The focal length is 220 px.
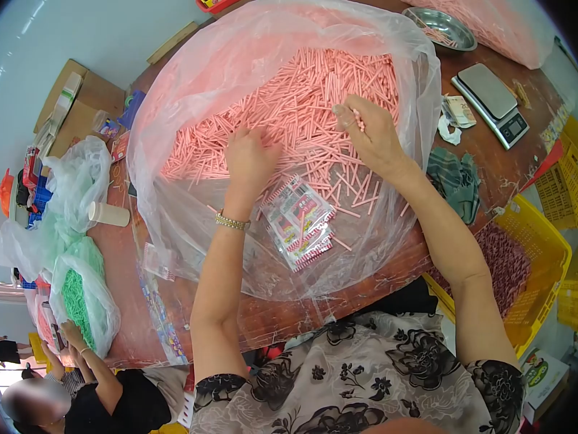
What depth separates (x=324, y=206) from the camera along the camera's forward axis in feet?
1.193

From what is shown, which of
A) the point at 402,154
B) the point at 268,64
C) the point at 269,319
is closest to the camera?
the point at 402,154

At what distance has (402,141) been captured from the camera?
31.0 centimetres

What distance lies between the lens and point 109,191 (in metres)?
0.615

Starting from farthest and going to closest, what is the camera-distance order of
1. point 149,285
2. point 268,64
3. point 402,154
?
point 149,285, point 268,64, point 402,154

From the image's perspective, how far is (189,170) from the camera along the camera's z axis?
47.5 centimetres

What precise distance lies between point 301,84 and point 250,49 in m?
0.126

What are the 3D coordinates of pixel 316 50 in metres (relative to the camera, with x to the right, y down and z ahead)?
(0.060, -0.330, 0.347)

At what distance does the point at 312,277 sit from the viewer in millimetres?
368

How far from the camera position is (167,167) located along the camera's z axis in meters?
0.490

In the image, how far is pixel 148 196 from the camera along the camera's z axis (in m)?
0.351

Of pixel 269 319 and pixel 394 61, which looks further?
pixel 269 319

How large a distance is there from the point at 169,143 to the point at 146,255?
0.295 meters

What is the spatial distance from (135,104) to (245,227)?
2.281 ft

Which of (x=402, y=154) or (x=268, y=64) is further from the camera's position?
(x=268, y=64)

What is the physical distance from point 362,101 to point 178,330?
0.583 metres

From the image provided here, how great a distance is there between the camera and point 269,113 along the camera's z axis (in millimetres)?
411

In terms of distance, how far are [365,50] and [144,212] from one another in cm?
49.8

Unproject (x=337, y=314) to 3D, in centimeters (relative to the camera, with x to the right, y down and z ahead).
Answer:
(8.5, 16.4, 34.5)

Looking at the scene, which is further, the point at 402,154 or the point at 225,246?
the point at 225,246

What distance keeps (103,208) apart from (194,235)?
0.321 meters

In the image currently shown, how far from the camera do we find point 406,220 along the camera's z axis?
334 millimetres

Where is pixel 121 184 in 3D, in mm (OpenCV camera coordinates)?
(-580, -116, 604)
